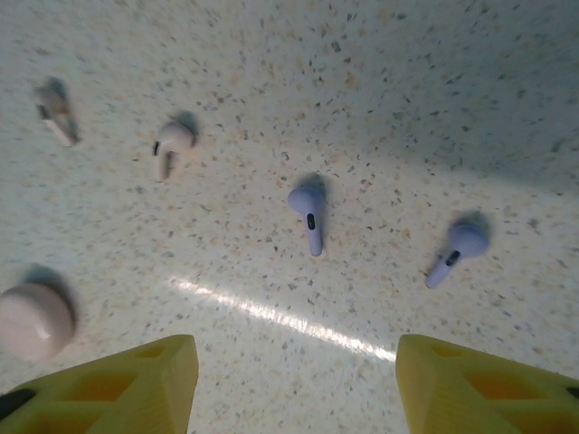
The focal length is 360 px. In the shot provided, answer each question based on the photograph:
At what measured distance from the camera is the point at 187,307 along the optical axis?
199 millimetres

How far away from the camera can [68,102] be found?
0.193 meters

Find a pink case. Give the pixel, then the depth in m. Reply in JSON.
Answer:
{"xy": [32, 321], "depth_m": 0.206}

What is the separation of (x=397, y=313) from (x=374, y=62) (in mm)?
114

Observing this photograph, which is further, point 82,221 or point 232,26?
point 82,221

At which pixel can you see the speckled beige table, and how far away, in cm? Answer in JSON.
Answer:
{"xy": [380, 81], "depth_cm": 15.1}

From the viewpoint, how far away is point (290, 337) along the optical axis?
185 mm

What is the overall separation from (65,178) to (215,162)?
96 mm

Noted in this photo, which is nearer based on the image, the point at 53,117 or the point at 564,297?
the point at 564,297

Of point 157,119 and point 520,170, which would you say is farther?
point 157,119

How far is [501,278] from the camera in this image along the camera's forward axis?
153 millimetres

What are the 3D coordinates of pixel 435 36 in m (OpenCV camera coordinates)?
(0.059, -0.075, 0.142)

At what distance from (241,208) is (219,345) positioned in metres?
0.080

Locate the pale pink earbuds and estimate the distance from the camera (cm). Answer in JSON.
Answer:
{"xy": [172, 140], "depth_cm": 16.9}

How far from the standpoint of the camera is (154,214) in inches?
7.57

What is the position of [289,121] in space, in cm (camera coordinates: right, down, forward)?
(-0.1, -4.6, 16.4)

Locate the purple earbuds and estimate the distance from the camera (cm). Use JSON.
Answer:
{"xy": [309, 212], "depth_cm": 15.5}

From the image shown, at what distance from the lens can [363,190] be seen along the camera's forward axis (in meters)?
0.161

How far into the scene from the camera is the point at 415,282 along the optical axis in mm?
163

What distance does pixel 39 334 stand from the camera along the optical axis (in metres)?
0.207

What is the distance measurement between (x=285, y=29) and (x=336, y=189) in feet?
0.246
